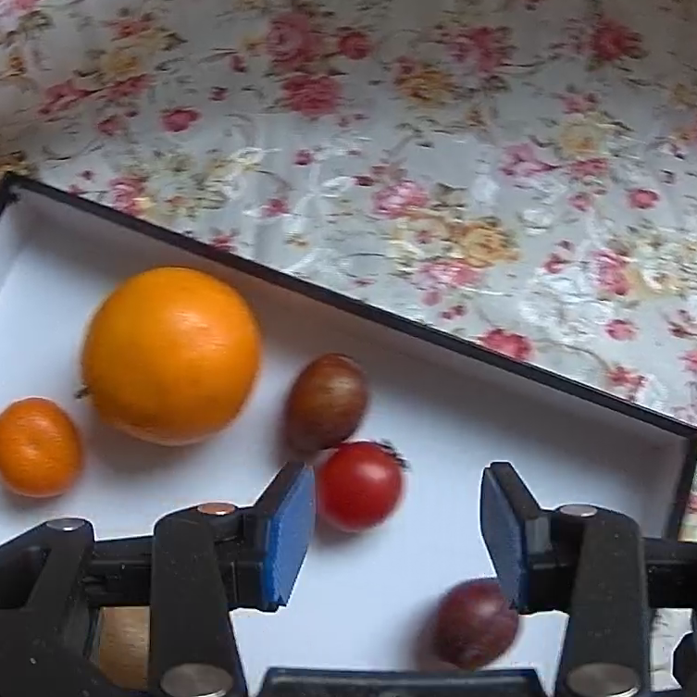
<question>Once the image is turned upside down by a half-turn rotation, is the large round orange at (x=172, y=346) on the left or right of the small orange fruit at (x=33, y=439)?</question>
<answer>Left</answer>
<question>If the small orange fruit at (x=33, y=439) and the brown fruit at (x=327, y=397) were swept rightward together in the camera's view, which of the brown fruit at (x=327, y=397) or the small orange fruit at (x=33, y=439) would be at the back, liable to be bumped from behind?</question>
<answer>The small orange fruit</answer>
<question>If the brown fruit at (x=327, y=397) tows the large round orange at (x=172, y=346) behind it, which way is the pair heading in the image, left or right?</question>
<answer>Right</answer>
